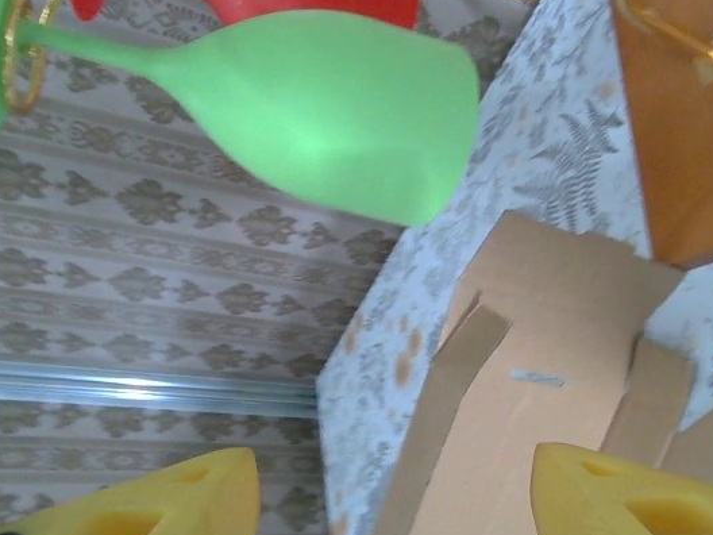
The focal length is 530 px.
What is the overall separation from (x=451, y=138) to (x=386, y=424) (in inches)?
18.84

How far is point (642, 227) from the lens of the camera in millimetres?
323

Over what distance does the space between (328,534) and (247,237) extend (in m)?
0.47

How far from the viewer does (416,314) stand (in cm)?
59.1

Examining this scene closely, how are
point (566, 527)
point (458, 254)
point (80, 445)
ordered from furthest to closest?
1. point (80, 445)
2. point (458, 254)
3. point (566, 527)

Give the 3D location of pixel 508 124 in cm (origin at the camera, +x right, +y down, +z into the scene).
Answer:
(14.1, -13.2, 48.1)

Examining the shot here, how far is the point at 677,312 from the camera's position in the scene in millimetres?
290

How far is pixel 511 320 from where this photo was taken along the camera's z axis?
0.806 ft

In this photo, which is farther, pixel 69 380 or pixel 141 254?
pixel 69 380

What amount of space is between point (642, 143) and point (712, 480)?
0.19m

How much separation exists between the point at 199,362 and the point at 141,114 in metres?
0.43

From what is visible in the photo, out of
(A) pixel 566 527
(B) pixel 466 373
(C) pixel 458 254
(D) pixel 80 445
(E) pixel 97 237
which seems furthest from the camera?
(D) pixel 80 445

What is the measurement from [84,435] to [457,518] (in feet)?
2.31

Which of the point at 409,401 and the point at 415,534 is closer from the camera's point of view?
the point at 415,534

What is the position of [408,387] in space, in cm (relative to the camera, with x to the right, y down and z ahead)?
(5.8, 13.2, 58.0)

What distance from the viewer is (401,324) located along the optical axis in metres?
0.62

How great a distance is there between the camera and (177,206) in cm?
61.5

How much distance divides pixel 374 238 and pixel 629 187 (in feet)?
1.26

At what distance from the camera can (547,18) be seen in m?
0.45

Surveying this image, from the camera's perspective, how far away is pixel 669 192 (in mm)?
288

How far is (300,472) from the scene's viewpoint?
2.791 ft

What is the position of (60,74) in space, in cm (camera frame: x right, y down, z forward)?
(-26.7, -17.4, 49.1)

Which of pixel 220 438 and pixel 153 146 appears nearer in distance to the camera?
pixel 153 146
